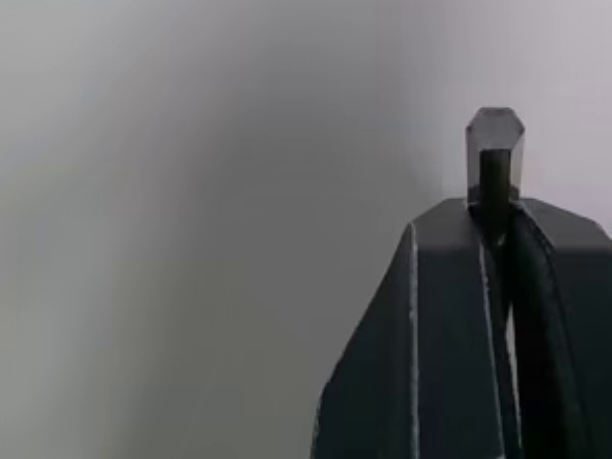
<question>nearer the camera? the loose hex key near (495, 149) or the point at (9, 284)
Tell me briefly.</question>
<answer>The loose hex key near (495, 149) is in front.</answer>
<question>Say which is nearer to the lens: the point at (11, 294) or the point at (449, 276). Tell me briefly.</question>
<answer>The point at (449, 276) is nearer.</answer>
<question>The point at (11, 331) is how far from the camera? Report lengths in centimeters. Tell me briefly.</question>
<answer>Roughly 12.6 cm from the viewpoint.</answer>
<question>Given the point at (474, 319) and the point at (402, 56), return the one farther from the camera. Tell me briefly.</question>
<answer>The point at (402, 56) is further.</answer>
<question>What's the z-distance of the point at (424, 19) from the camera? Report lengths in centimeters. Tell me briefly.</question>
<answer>14.2 cm or so.</answer>
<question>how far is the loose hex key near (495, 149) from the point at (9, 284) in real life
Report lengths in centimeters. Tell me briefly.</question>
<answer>The distance is about 8.1 cm.</answer>
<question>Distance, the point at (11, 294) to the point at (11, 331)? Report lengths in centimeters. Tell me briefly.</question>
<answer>approx 0.6 cm</answer>
